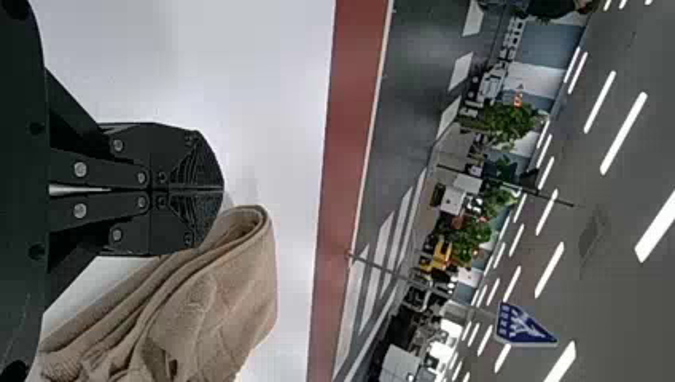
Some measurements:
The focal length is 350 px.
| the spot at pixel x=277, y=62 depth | 0.4m |
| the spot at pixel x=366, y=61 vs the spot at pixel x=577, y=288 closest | The spot at pixel x=366, y=61 |
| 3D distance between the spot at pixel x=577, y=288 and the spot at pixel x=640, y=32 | 4.7m |
